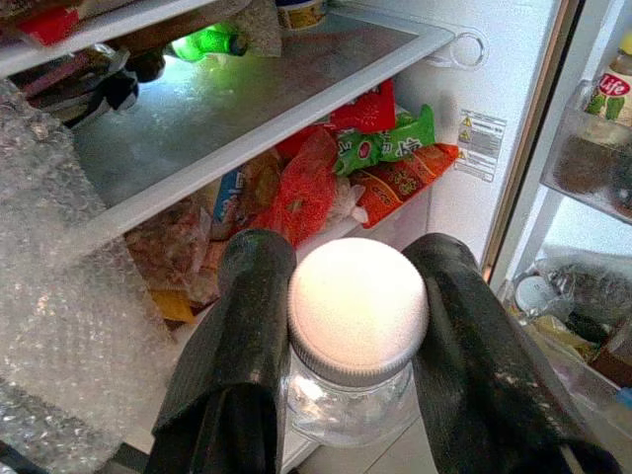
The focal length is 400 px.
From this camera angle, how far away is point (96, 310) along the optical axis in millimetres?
289

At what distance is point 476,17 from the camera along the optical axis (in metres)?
0.530

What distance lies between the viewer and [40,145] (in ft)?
0.811

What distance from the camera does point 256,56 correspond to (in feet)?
1.971

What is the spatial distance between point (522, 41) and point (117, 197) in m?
0.518

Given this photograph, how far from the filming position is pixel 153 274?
18.02 inches

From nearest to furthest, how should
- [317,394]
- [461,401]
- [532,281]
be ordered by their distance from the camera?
[461,401], [317,394], [532,281]

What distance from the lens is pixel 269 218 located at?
1.930ft

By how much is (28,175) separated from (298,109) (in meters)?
0.305

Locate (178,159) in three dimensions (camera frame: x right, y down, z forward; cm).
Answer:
(-15.9, -8.5, 44.9)

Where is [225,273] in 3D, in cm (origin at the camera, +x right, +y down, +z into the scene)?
(-2.1, 0.8, 8.7)

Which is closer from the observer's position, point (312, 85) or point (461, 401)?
point (461, 401)

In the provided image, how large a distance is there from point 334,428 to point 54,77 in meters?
0.553

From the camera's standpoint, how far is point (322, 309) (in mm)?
75

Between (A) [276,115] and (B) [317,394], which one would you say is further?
(A) [276,115]

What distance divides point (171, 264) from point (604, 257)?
0.621 m

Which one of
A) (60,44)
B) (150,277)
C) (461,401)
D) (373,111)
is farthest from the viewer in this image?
(373,111)

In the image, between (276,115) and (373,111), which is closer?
(276,115)

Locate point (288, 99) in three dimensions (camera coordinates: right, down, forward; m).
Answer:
(-0.040, -0.170, 0.504)

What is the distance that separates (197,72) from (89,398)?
474 mm

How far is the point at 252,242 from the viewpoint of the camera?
9.4cm

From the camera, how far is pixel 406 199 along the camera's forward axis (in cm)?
65.5

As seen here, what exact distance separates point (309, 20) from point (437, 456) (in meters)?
0.690
